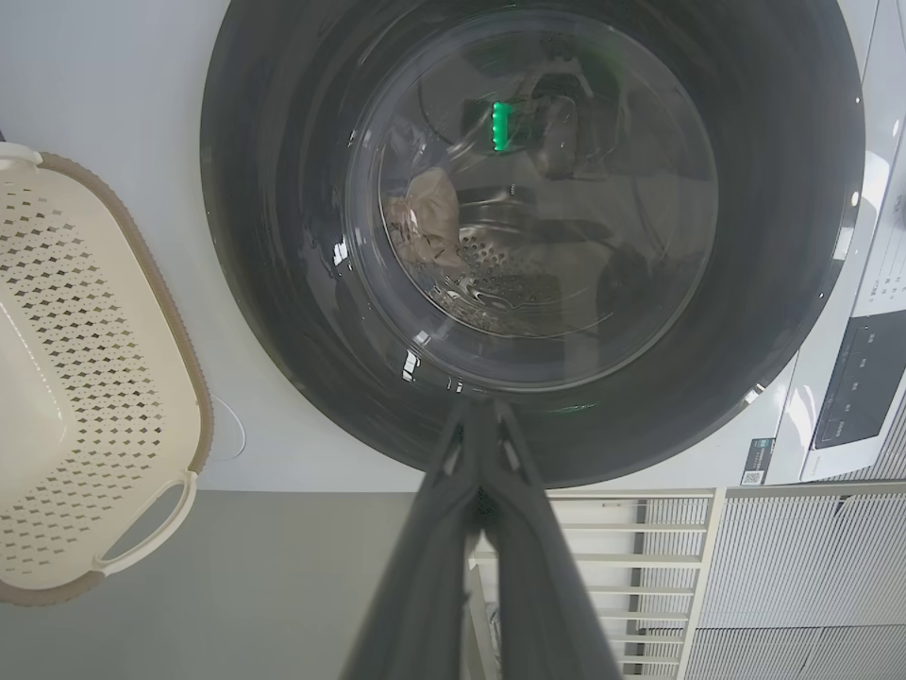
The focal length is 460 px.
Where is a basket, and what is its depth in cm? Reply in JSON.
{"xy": [51, 412], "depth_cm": 41.3}
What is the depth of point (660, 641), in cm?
153.1
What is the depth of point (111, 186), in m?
0.373
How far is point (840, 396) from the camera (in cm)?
41.4
